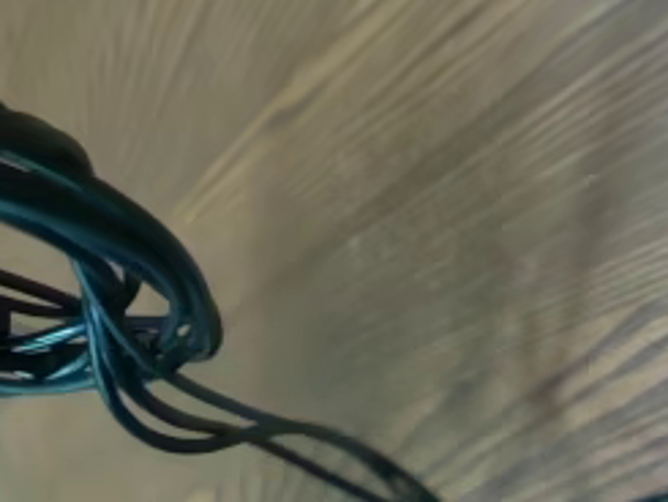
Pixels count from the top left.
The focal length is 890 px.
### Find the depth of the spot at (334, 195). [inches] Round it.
I'd estimate 17 in.

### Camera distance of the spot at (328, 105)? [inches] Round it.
Around 17 in.

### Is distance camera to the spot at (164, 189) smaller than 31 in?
yes

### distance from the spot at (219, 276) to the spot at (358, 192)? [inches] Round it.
roughly 5 in

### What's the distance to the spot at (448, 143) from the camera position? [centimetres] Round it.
It's 38 cm away.

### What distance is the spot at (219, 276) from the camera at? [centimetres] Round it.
I'd say 53 cm.

